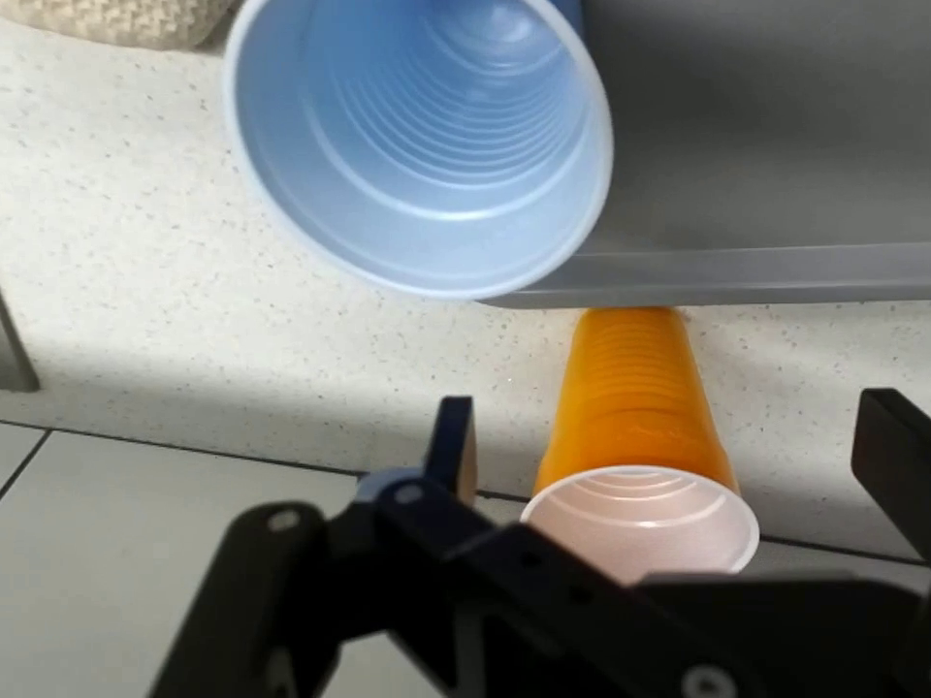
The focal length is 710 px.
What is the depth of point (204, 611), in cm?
8.8
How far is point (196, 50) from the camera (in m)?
0.282
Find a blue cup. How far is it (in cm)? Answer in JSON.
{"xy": [420, 119], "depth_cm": 23.0}
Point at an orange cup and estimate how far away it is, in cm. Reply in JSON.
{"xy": [635, 502], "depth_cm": 31.3}
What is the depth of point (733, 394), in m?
0.385
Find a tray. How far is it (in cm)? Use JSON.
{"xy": [881, 148], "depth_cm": 28.2}
